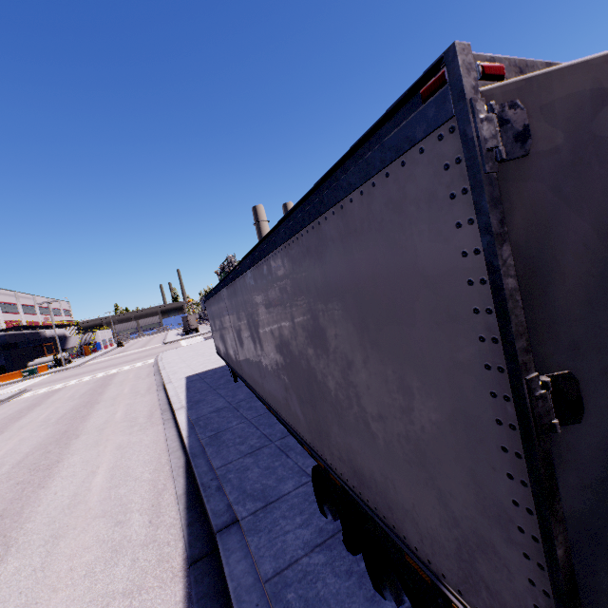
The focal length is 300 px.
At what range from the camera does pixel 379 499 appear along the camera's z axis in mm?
2455

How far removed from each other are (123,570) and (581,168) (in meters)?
6.35

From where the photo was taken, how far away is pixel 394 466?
213 cm

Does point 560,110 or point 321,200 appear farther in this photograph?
point 321,200

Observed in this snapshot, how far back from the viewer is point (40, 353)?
60.5 meters

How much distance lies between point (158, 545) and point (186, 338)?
47.0 metres

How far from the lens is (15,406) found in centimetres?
2084

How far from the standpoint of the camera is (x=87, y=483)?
7129 millimetres

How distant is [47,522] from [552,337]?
8.61 m

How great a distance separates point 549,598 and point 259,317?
4136 mm

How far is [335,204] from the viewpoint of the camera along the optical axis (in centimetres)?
205

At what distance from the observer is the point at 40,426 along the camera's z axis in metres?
13.6

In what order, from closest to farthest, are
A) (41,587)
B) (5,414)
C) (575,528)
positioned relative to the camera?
1. (575,528)
2. (41,587)
3. (5,414)

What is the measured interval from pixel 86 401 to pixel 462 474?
20.4 m

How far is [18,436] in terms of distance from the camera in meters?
12.7

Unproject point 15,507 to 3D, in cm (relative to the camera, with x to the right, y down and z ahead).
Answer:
(-640, 452, 675)

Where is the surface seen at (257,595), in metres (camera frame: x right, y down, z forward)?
(-0.48, 3.01, 3.14)

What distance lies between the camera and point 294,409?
4242 mm

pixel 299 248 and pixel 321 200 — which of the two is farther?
pixel 299 248

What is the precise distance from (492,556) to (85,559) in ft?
19.6

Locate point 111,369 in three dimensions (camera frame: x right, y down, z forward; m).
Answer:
(-19.12, 6.47, 30.22)

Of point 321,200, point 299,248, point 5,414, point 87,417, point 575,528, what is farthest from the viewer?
point 5,414
